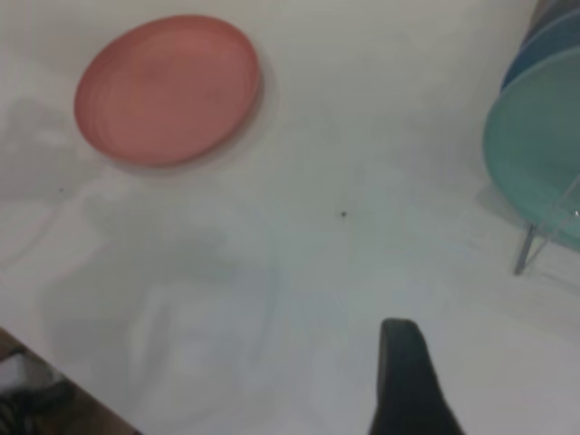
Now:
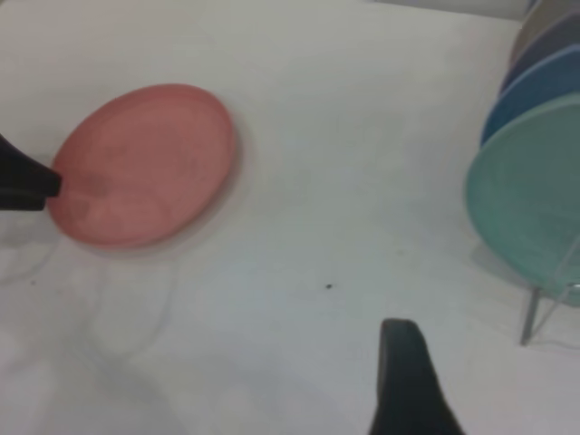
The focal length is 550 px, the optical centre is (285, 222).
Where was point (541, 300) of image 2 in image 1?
[535, 237]
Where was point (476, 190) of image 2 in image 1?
[494, 131]
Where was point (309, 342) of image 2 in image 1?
[323, 260]
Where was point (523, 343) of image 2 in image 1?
[516, 273]
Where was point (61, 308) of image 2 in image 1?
[88, 216]
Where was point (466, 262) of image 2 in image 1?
[470, 201]
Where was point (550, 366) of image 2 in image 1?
[537, 294]
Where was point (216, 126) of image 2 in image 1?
[242, 60]
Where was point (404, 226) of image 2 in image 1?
[417, 166]
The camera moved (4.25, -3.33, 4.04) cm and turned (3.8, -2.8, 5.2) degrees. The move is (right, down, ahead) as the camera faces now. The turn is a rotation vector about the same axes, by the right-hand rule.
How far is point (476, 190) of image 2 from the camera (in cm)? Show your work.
In image 1: (494, 131)
Lens distortion: small
With the camera's turn undone = (494, 131) rotated by (-3.8, 2.8, -5.2) degrees = (515, 147)
Parallax in y = 147 − 190 = -43 px
Pixels from centre = 147 − 222 = -75 px
Depth = (focal length × move down − pixels from centre × move ahead) / parallax = (550 × (-3.33) − (-75) × 4.04) / (-43) = (-1831.5 − (-303)) / (-43) = -1528.5 / (-43) = 35.5 cm
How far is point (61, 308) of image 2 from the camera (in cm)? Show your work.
In image 1: (88, 216)
Lens distortion: small
With the camera's turn undone = (88, 216) rotated by (-3.8, 2.8, -5.2) degrees = (119, 269)
Parallax in x = 119 − 61 = 58 px
Pixels from centre = 119 − 285 = -166 px
Depth = (focal length × move right − pixels from centre × move ahead) / parallax = (550 × 4.25 − (-166) × 4.04) / 58 = (2337.5 − (-670.64)) / 58 = 3008.14 / 58 = 51.9 cm
